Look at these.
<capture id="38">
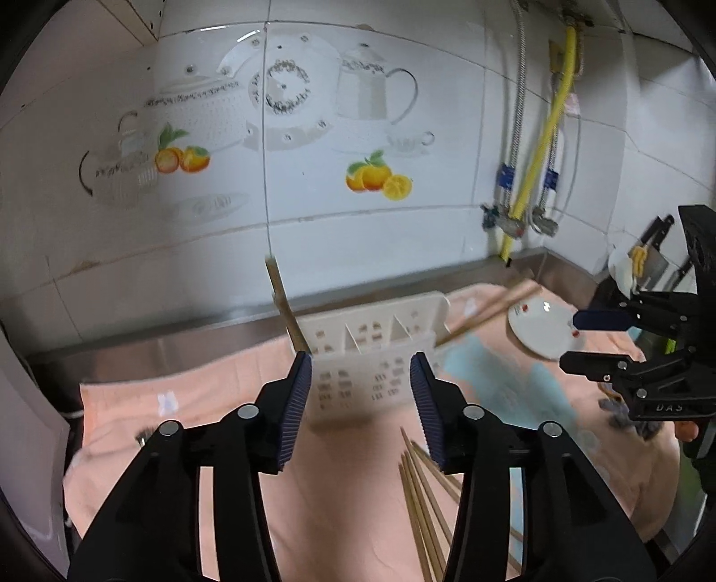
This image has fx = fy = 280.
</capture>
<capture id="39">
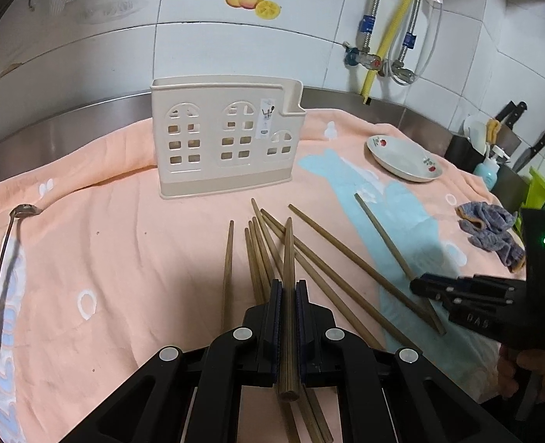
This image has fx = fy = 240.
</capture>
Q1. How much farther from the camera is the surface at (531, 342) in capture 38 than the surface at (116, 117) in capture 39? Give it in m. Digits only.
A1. 0.185

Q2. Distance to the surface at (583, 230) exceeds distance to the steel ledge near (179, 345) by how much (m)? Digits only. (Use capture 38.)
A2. 0.184

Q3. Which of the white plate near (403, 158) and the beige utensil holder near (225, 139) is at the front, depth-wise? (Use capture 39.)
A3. beige utensil holder

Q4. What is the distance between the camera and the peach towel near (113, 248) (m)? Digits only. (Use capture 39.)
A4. 0.211

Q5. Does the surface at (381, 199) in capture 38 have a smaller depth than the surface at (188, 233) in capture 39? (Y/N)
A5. N

